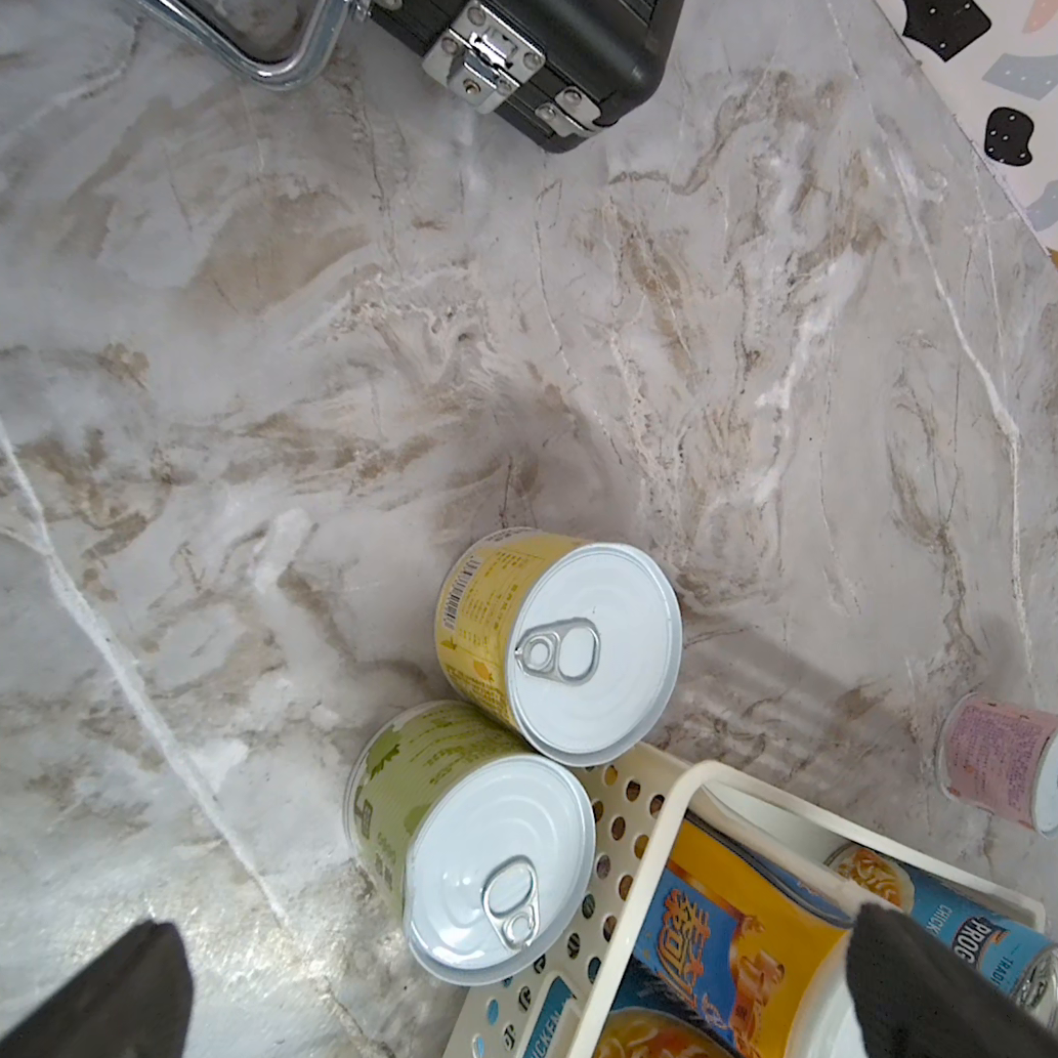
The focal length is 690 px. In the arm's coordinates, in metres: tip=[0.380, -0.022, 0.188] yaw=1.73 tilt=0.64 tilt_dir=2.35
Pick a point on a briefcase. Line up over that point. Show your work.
Briefcase: at (535, 13)
Spot straight below the gripper: (263, 664)
Offset right in the picture ≈ 0.073 m
Offset up in the picture ≈ 0.189 m
Picture right, in the arm's axes = (cos(yaw), sin(yaw)) = (cos(1.73), sin(1.73)) = (-0.159, 0.987)
Picture up, in the arm's axes = (-sin(yaw), cos(yaw)) = (-0.987, -0.159)
Move = offset right * picture right + offset up * picture up = 0.073 * (-0.159, 0.987) + 0.189 * (-0.987, -0.159) = (-0.198, 0.042) m
Target = tip + move = (0.380, -0.022) + (-0.198, 0.042) = (0.182, 0.020) m
Length of the move = sqrt((-0.198)^2 + 0.042^2) = 0.202 m
Lined up before moving (within 0.02 m)? 0.202 >= 0.02, so no
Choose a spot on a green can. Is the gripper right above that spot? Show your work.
Green can: at (466, 811)
Spot straight below the gripper: (263, 664)
Offset right in the picture ≈ 0.049 m
Offset up in the picture ≈ -0.039 m
Picture right, in the arm's axes = (cos(yaw), sin(yaw)) = (cos(1.73), sin(1.73)) = (-0.159, 0.987)
Picture up, in the arm's axes = (-sin(yaw), cos(yaw)) = (-0.987, -0.159)
Move = offset right * picture right + offset up * picture up = 0.049 * (-0.159, 0.987) + (-0.039) * (-0.987, -0.159) = (0.031, 0.055) m
Target = tip + move = (0.380, -0.022) + (0.031, 0.055) = (0.411, 0.033) m
Length of the move = sqrt(0.031^2 + 0.055^2) = 0.063 m
Lined up (within 0.02 m)? 0.063 >= 0.02, so no
